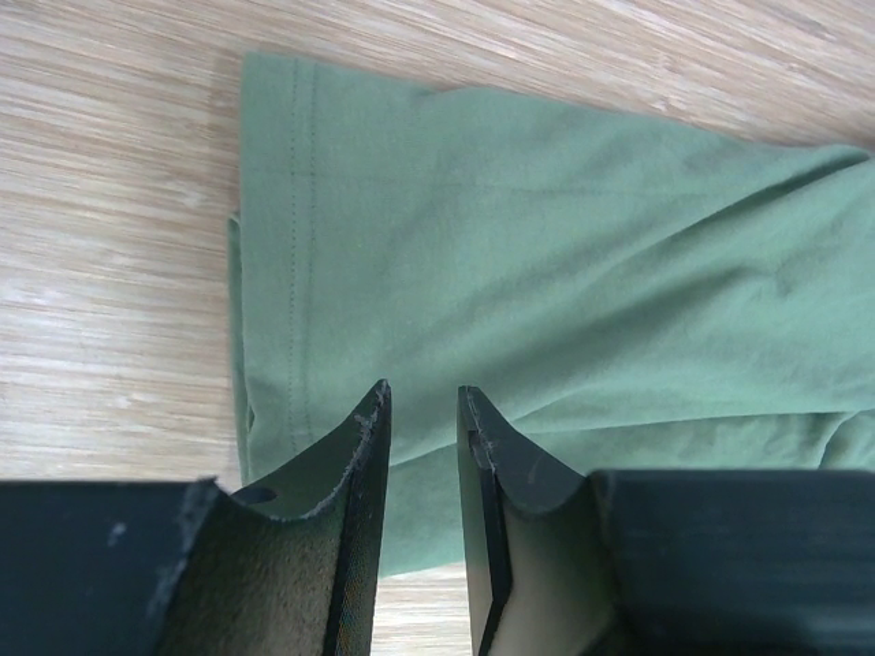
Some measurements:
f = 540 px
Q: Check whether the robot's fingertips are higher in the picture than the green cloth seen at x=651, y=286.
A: no
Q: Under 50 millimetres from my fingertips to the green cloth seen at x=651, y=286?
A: no
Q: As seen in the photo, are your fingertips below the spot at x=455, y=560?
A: no
